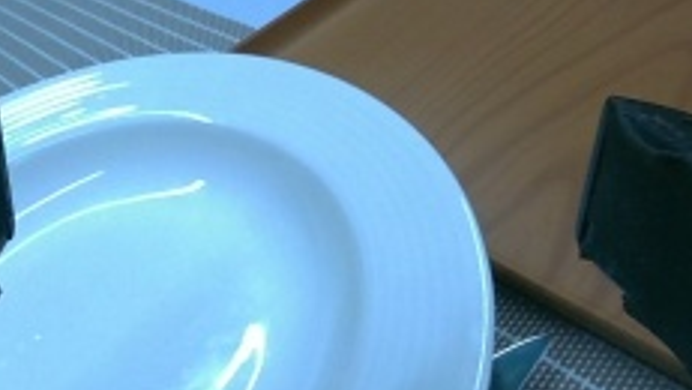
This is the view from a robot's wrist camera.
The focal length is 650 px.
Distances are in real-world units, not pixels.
Between the spot at (205, 373) and the spot at (573, 373), the distance is 9.5cm.
The spot at (325, 118) has a depth from the camera of 20.7cm.
Checking the spot at (304, 202) against the spot at (322, 64), the one with less depth is the spot at (304, 202).
The spot at (124, 232) is at a depth of 21.4cm.
The range from the camera to the spot at (205, 373) is 17.7cm.
The 3D distance between the spot at (325, 118) and the spot at (322, 64) comes to 7.7cm.
The spot at (573, 373) has a depth from the camera of 17.8cm.
Looking through the camera, the spot at (528, 304) is about 19.2cm away.
